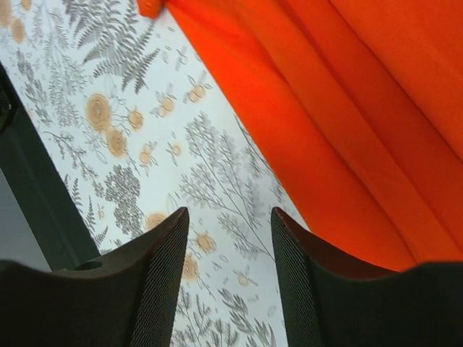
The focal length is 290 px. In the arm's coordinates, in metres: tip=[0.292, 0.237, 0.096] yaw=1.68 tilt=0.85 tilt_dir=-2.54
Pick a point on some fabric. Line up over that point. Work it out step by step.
Fabric: at (344, 88)
Going straight down, the gripper lands at: (280, 187)
Gap right in the picture ≈ 0.044 m
Gap up in the picture ≈ 0.070 m
Picture right, in the arm's axes = (cos(yaw), sin(yaw)) = (cos(1.68), sin(1.68)) = (-0.109, 0.994)
Picture up, in the arm's axes = (-sin(yaw), cos(yaw)) = (-0.994, -0.109)
Move = gap right × picture right + gap up × picture up = 0.044 × (-0.109, 0.994) + 0.070 × (-0.994, -0.109) = (-0.074, 0.036) m
New position = tip + move = (0.292, 0.237) + (-0.074, 0.036) = (0.218, 0.273) m
Length of the move = √((-0.074)² + 0.036²) = 0.082 m
Lined up before moving (within 0.02 m)? 0.082 ≥ 0.02, so no
